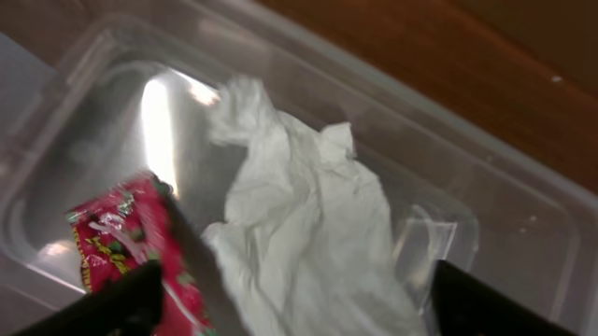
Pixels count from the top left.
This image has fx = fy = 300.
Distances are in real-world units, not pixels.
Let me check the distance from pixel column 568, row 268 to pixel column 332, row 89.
14.4 cm.

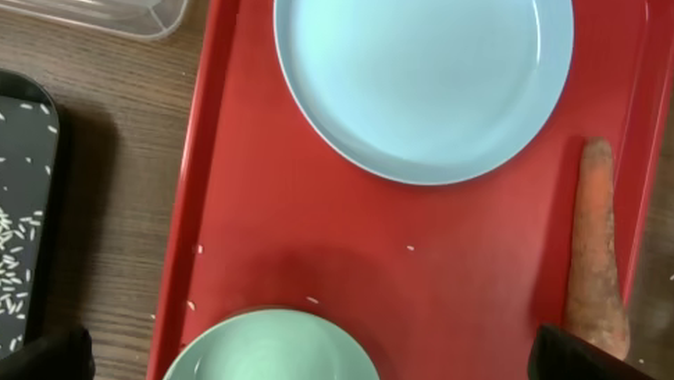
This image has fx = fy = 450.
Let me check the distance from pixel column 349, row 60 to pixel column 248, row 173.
9.1 cm.

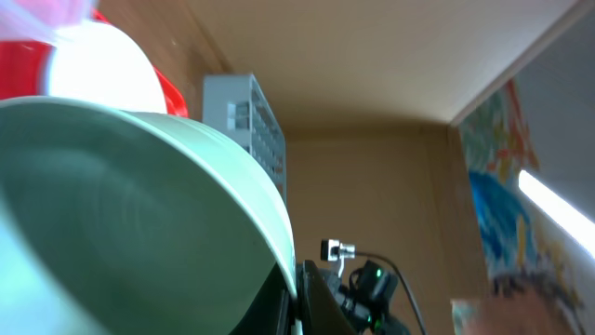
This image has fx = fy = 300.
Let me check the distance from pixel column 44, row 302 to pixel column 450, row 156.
124.7 cm.

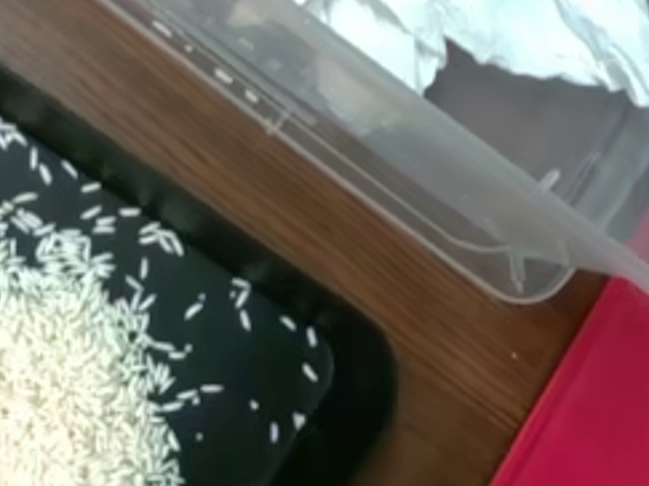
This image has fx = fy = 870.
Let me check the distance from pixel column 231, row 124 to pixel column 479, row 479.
15.5 cm.

